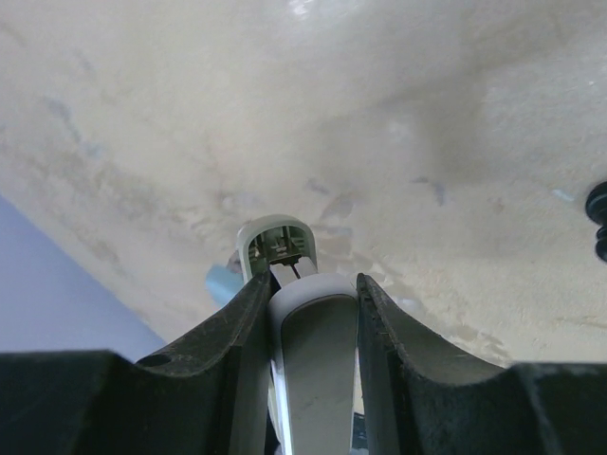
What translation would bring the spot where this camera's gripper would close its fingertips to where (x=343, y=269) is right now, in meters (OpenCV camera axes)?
(0.025, 0.002, 0.144)

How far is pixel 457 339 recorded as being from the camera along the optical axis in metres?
0.284

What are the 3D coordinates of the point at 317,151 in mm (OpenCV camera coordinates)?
(8, -41, 222)

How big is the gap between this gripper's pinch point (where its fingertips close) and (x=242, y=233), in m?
0.039

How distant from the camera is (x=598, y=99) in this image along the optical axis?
0.449 feet

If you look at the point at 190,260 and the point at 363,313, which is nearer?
the point at 363,313

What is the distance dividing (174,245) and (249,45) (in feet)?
0.851

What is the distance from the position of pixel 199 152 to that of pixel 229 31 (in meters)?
0.099

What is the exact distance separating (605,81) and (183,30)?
7.30 inches

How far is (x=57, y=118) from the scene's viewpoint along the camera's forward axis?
344mm

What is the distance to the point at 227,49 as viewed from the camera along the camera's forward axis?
20.4 cm

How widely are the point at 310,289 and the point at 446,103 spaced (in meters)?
0.099

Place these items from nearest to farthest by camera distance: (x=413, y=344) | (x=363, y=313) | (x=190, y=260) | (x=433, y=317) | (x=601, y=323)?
1. (x=413, y=344)
2. (x=363, y=313)
3. (x=601, y=323)
4. (x=433, y=317)
5. (x=190, y=260)

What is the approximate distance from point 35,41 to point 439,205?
282mm

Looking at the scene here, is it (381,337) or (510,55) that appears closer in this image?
(381,337)

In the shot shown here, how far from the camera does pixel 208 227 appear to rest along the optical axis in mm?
347

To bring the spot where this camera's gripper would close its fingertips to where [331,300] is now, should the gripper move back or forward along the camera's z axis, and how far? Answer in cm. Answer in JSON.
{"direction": "back", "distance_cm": 2.5}

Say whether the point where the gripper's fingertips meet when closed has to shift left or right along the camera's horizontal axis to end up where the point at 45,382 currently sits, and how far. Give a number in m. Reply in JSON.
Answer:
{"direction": "left", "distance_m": 0.024}

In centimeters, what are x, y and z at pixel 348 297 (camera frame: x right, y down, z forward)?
(1.4, 2.1, 12.5)

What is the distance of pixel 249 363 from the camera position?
3.67 inches

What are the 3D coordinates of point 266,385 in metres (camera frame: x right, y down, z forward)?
(-0.011, 0.047, 0.123)

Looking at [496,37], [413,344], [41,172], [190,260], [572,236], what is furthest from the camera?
[41,172]

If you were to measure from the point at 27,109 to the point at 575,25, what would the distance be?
400 mm

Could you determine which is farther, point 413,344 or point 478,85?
point 478,85

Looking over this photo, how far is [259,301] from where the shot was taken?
0.114 meters

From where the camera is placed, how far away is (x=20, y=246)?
26.04 inches

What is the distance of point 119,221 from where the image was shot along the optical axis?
0.441 meters
